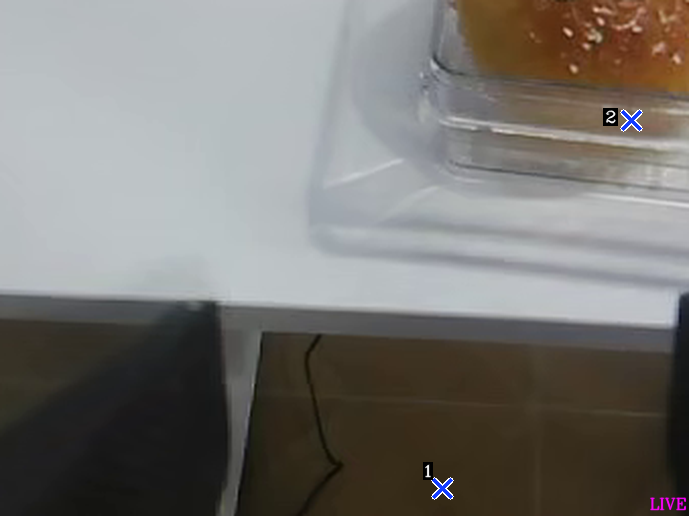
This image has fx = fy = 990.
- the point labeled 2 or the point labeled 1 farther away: the point labeled 1
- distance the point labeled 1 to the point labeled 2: 83.4 centimeters
